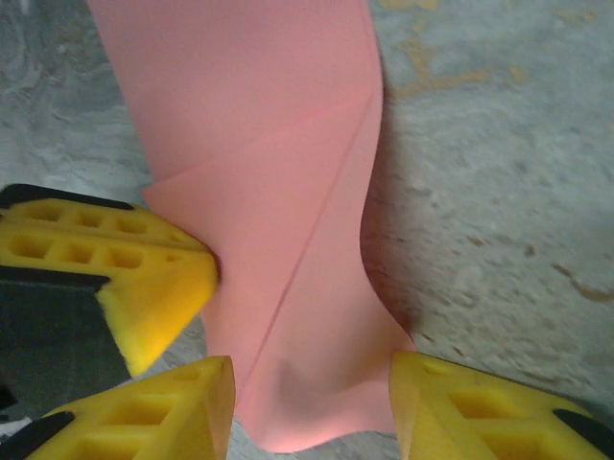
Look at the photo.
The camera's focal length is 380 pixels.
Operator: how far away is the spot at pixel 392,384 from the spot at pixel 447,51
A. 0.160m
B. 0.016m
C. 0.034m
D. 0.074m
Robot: D
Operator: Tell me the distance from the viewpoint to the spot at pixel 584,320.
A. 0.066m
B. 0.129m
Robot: A
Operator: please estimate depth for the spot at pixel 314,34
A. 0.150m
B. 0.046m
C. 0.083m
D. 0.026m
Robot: C
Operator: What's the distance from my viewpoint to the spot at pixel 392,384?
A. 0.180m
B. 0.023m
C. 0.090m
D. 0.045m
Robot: C
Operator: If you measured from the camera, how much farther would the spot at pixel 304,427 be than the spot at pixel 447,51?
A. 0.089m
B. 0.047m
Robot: B
